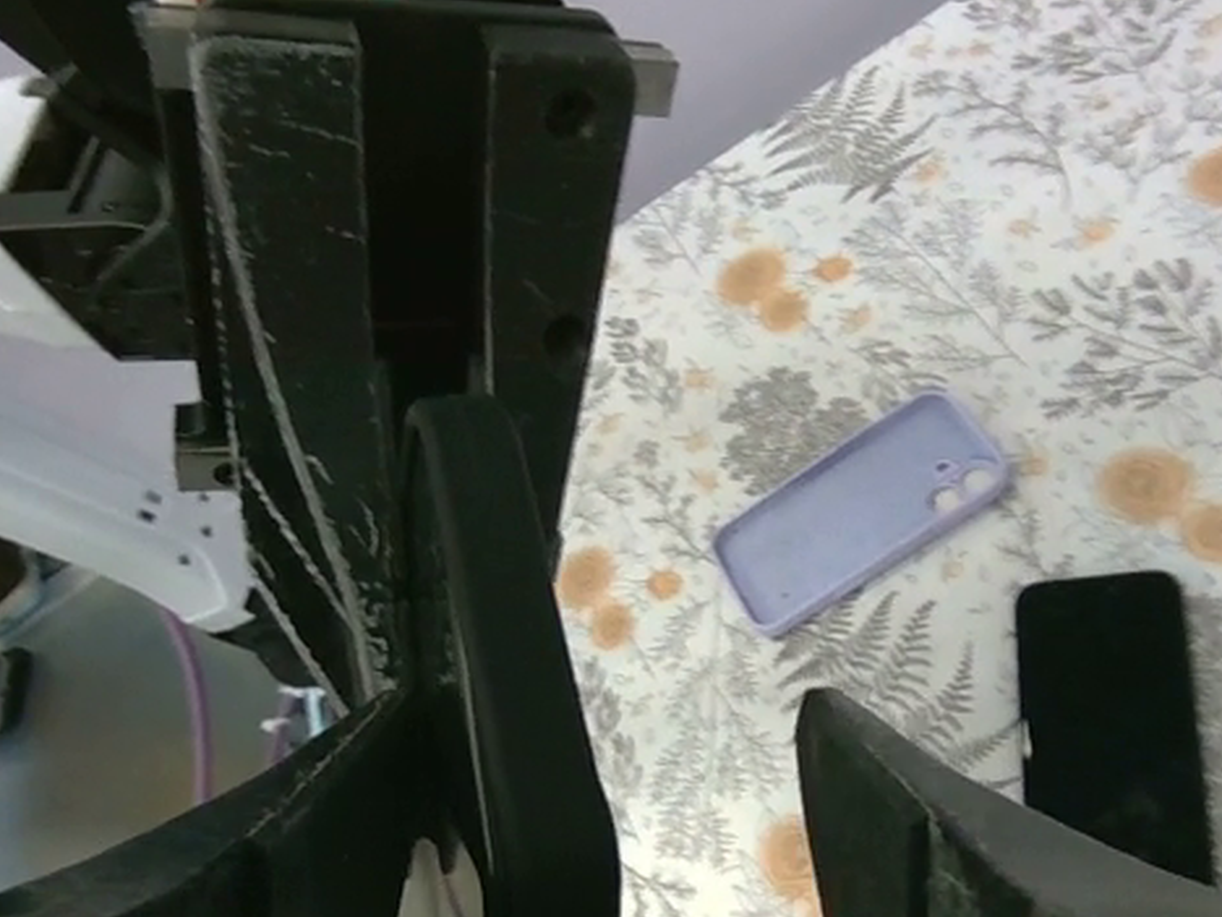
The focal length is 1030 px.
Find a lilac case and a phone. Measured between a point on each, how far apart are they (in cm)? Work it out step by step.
Lilac case: at (902, 482), depth ≈ 53.7 cm
Phone: at (1111, 735), depth ≈ 43.5 cm
Offset in the image plane ≈ 13.3 cm
Depth offset = 53.7 − 43.5 = 10.2 cm
Distance = √(offset in the image plane² + depth offset²) = √(13.3² + 10.2²) = 16.8 cm
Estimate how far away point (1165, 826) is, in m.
0.411
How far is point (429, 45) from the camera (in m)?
0.146
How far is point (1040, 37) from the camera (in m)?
0.619
